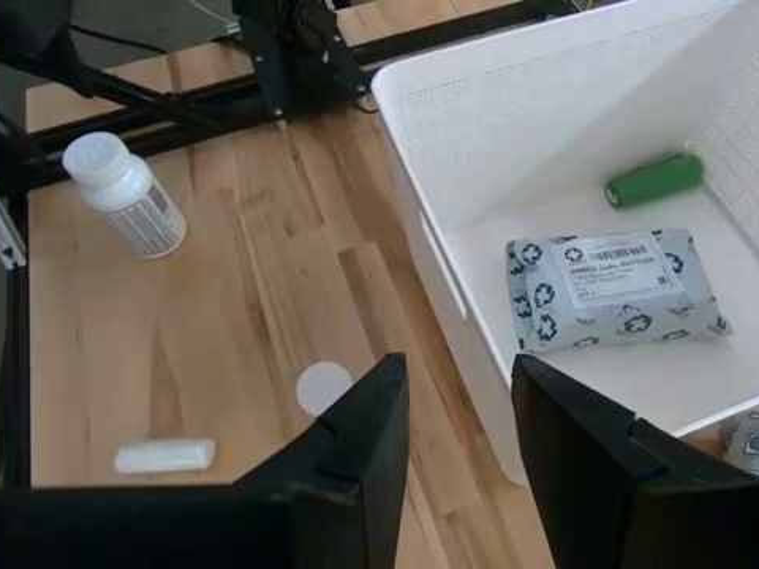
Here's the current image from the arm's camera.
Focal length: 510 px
Determine whether the white bottle is narrower than 2 cm.
no
Okay, and how long is the grey-green wipes packet?
18.0 cm
Would you mind estimating how wide the grey-green wipes packet is?
10.7 cm
The white bottle — how long is it?
13.7 cm
